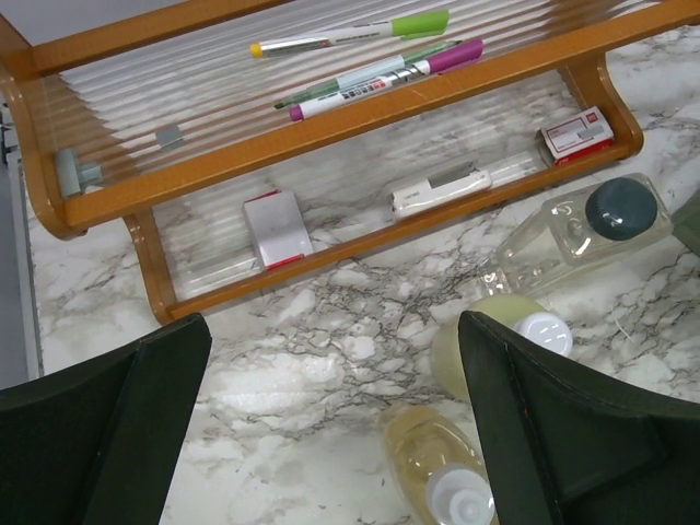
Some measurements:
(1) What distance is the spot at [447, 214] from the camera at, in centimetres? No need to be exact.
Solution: About 41 centimetres
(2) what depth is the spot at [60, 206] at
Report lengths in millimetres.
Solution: About 261 millimetres
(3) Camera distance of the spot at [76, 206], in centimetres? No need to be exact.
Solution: About 27 centimetres
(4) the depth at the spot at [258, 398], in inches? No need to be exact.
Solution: About 15 inches
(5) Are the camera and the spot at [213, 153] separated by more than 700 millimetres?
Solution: No
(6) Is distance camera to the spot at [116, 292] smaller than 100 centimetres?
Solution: Yes
